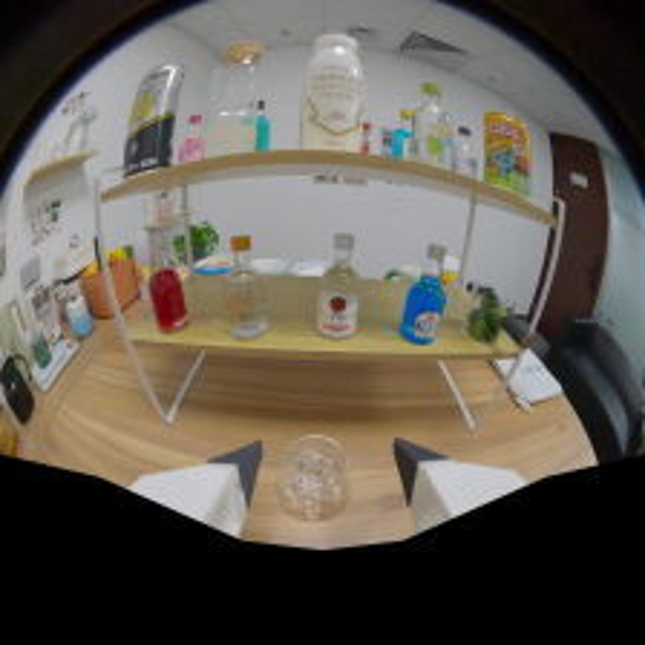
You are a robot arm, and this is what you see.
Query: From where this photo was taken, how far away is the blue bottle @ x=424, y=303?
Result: 22.5 centimeters
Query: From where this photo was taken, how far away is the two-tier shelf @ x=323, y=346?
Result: 23.7 centimeters
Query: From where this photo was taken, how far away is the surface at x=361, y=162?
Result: 14.9 centimeters
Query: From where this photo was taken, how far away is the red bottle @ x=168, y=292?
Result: 22.0 centimeters
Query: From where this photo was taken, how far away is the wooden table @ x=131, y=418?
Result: 29.7 centimeters
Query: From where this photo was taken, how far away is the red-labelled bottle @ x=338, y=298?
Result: 22.2 centimeters
